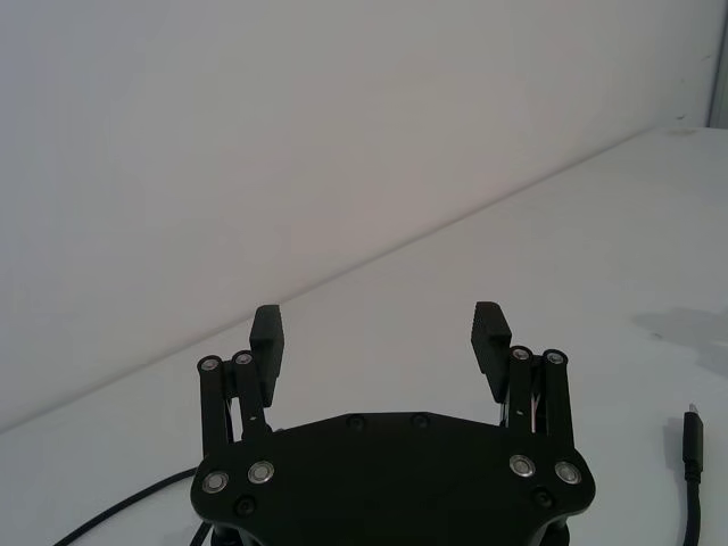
Prompt: When you look at this photo, can you tell me which of the two, pixel (47, 163) or the plug at (692, 437), is positioned farther away from the camera that took it?
Response: The farther one is pixel (47, 163).

Prompt: When you look at this photo, can you tell me which of the two, pixel (74, 522) or pixel (67, 455), is positioned farther away from the camera that took it?
Response: The farther one is pixel (67, 455).

Prompt: When you look at this photo, can you tell me which of the two, pixel (345, 371) or pixel (356, 432), is positioned farther away from the camera that took it?
Response: The farther one is pixel (345, 371).

Prompt: When you look at this photo, can you tell me which of the two, pixel (189, 516) or pixel (404, 439), is positioned farther away from the camera that took it?
Response: The farther one is pixel (189, 516).

